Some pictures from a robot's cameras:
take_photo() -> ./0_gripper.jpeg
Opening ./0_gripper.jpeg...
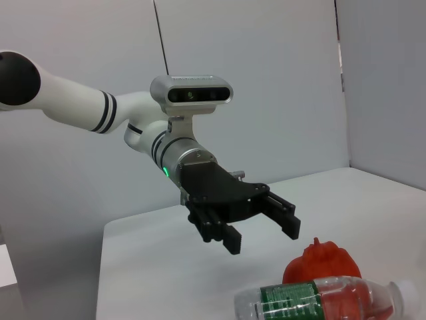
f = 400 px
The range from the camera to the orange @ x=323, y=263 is 44.6 cm.
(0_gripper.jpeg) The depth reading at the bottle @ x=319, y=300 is 37.4 cm.
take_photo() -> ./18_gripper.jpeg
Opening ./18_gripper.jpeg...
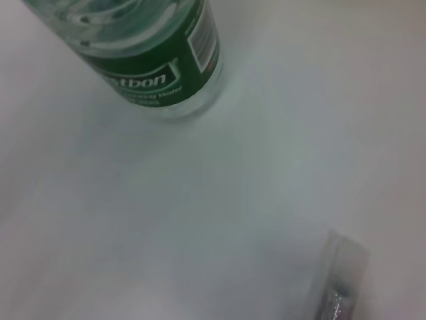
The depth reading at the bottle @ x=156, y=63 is 15.1 cm.
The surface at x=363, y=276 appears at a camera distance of 19.0 cm.
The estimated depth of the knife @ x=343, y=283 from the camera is 18.8 cm.
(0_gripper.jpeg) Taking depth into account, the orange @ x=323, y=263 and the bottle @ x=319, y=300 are 7.7 cm apart.
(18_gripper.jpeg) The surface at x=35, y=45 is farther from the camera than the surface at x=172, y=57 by 8.7 cm.
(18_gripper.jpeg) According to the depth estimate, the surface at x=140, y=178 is 21.4 cm from the camera.
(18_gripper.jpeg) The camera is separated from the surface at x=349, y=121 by 20.6 cm.
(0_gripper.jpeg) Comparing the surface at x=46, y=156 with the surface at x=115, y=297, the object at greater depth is the surface at x=46, y=156.
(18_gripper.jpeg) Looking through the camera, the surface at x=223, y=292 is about 19.6 cm away.
